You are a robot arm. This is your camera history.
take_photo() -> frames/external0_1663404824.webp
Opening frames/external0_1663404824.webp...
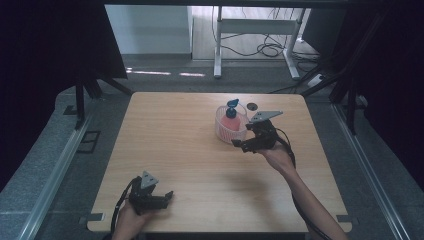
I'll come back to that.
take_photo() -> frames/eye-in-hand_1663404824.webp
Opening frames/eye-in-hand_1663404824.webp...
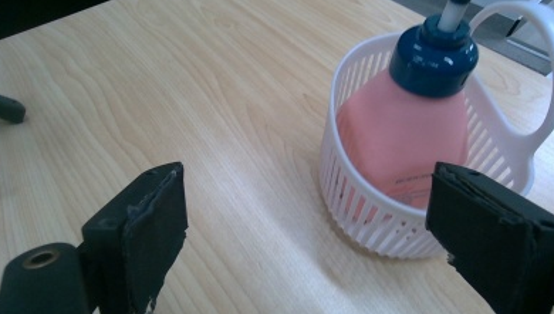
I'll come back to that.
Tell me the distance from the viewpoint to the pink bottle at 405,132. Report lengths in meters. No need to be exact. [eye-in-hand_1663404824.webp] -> 0.16 meters.
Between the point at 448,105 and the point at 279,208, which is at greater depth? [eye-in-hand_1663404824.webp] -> The point at 279,208.
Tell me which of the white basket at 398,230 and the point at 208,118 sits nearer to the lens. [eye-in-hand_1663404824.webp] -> The white basket at 398,230.
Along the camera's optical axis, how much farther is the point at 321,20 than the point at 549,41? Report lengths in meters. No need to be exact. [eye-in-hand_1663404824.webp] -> 0.26 meters.
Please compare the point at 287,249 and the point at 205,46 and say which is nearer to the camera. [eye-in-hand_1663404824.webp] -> The point at 287,249.
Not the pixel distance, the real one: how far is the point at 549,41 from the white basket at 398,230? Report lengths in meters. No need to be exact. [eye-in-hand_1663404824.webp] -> 0.11 meters.
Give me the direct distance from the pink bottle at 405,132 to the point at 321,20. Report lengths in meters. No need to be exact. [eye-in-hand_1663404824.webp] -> 0.28 meters.
